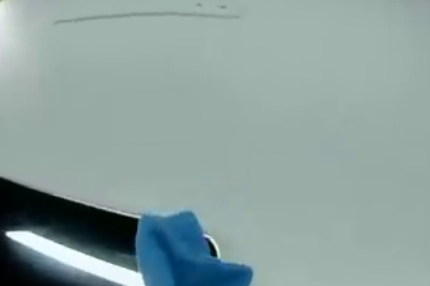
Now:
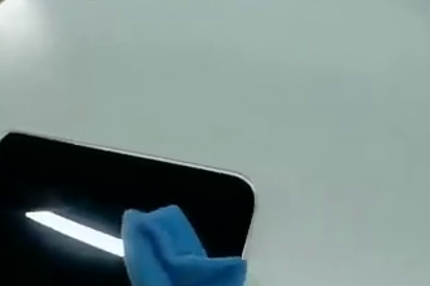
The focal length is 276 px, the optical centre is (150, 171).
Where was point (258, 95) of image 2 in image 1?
[224, 129]
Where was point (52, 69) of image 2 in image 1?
[23, 96]
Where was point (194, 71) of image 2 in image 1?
[161, 103]
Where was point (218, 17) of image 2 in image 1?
[189, 45]
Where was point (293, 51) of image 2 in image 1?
[263, 81]
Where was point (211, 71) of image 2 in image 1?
[178, 103]
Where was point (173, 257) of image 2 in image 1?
moved
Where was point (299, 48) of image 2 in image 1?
[270, 78]
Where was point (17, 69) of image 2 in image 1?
out of view
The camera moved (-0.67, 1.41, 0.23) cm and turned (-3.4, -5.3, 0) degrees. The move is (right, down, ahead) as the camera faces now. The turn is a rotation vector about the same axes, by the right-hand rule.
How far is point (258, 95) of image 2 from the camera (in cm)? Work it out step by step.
Same point in image 1: (224, 129)
Lens distortion: too large to triangulate
Depth ≈ 19.6 cm
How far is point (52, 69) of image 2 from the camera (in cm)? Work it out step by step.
Same point in image 1: (23, 96)
Lens distortion: too large to triangulate
Depth ≈ 29.0 cm
